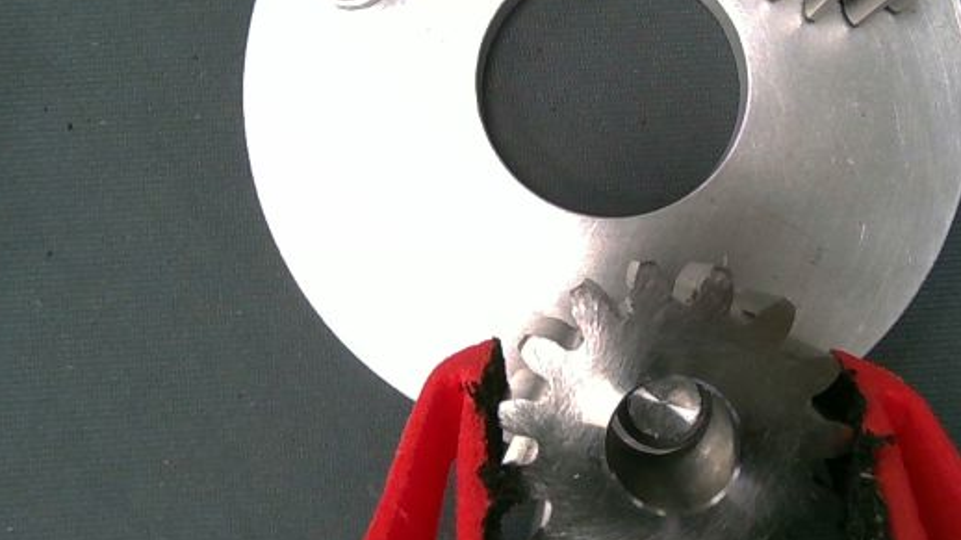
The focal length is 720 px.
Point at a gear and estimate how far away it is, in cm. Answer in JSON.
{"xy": [670, 433], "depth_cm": 8.4}
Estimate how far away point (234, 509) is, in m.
0.131
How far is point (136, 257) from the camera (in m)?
0.133
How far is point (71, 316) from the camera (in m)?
0.133
